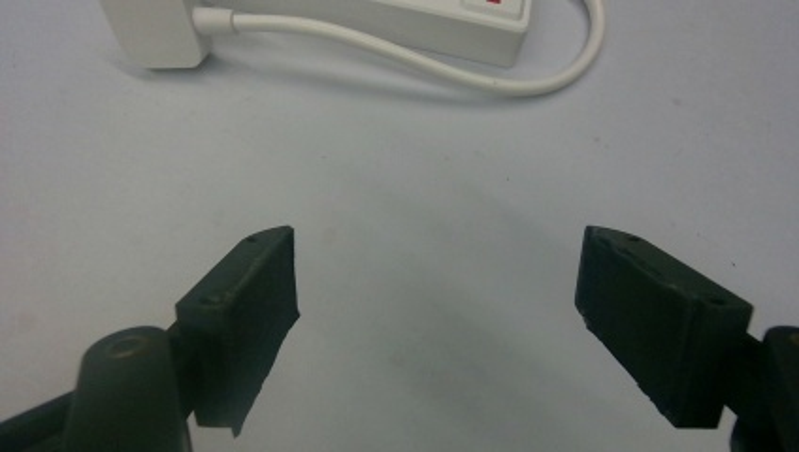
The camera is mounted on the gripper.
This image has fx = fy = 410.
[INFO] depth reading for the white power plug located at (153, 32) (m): 0.178
